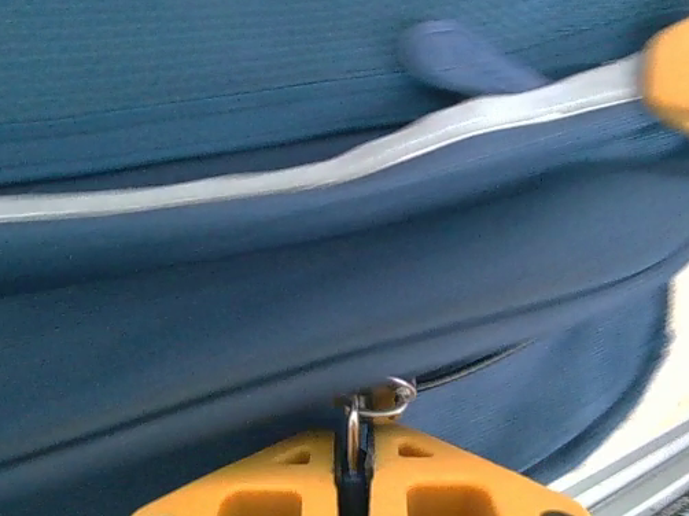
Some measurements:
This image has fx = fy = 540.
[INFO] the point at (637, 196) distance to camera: 108mm
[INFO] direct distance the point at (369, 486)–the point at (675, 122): 89mm
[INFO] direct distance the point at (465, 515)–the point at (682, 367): 370mm
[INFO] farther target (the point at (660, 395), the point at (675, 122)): the point at (660, 395)
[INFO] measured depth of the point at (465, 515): 72mm
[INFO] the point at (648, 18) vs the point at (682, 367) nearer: the point at (648, 18)
